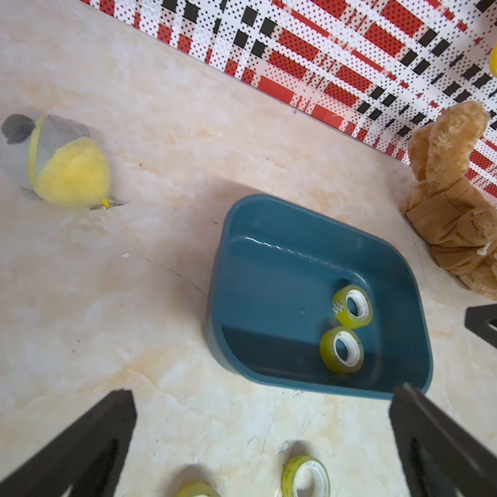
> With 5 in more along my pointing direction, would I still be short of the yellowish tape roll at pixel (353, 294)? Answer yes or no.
yes
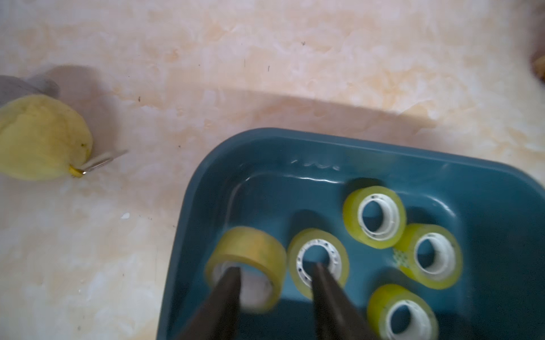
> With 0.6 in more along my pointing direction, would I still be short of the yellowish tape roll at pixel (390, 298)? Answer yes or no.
yes
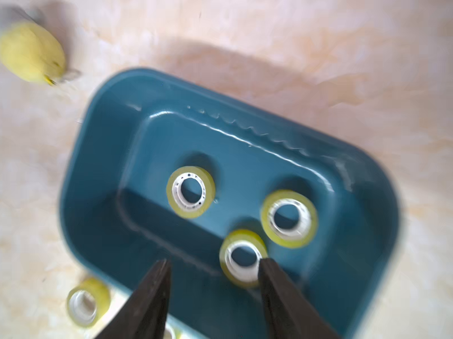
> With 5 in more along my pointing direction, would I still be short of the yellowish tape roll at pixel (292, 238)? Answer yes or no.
no
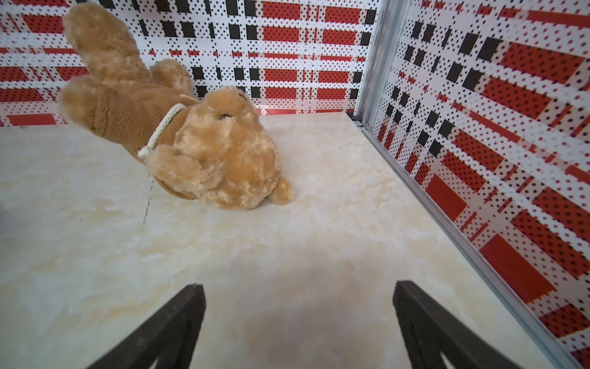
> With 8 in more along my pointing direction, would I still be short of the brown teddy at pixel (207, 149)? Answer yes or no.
no
